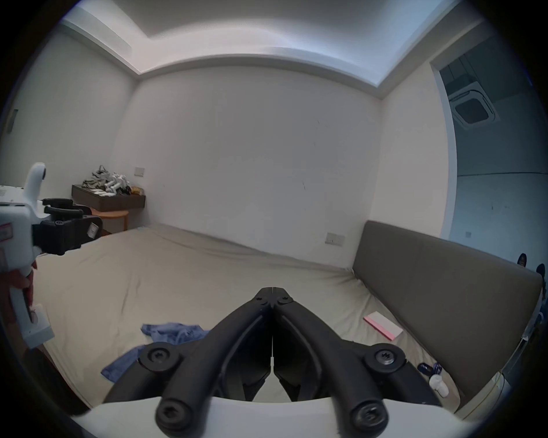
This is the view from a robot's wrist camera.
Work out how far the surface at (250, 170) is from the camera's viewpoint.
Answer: approximately 1.38 metres
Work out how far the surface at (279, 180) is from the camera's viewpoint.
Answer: approximately 1.39 metres
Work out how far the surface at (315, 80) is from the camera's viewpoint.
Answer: approximately 1.25 metres
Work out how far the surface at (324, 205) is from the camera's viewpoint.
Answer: approximately 1.40 metres
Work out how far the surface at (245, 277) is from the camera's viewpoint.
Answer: approximately 0.92 metres
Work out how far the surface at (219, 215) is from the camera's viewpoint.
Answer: approximately 1.44 metres
